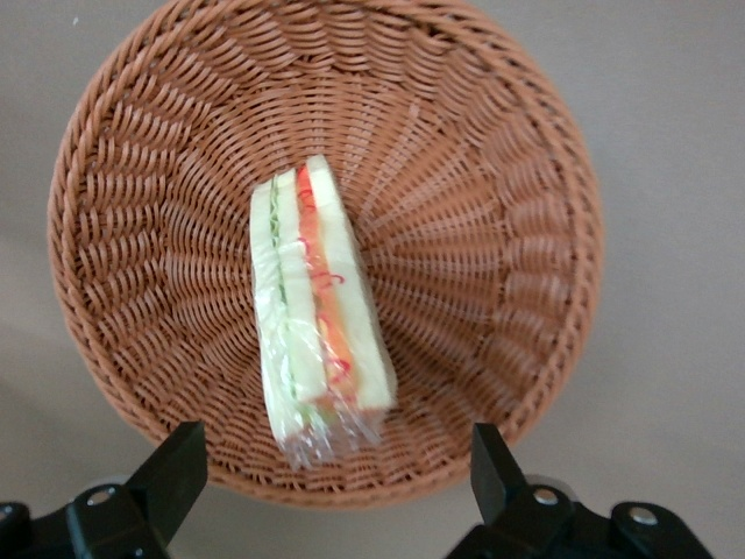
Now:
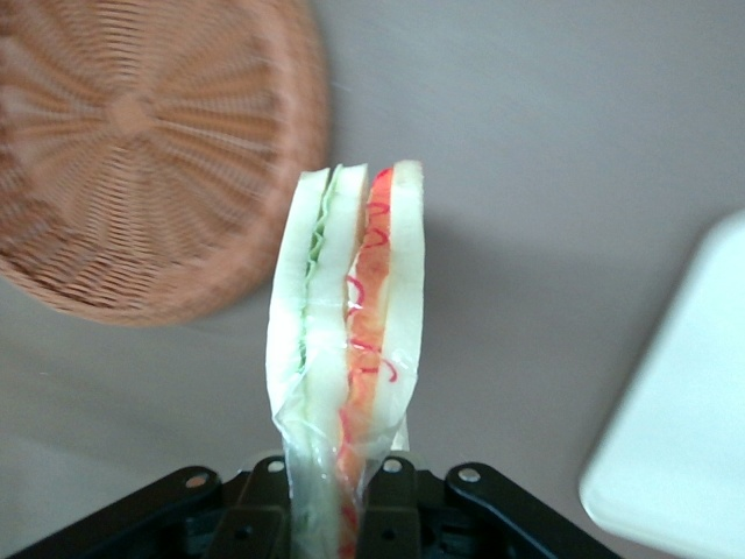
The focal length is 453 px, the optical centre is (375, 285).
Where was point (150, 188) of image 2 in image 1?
hidden
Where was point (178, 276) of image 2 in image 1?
hidden
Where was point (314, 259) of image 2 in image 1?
moved
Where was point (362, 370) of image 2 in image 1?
moved
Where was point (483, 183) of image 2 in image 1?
[696, 378]
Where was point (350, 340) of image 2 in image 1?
moved
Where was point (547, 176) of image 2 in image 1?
out of view
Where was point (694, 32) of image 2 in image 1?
out of view
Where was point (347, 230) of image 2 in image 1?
moved
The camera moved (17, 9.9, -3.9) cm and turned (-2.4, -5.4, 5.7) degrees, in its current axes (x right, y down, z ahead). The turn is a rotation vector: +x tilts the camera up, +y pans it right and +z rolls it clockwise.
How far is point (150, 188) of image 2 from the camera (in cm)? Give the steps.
Match in image 1: hidden, so can't triangulate
Estimated depth ~ 33.8 cm
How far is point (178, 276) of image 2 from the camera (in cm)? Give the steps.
Match in image 1: hidden, so can't triangulate
Estimated depth ~ 34.2 cm
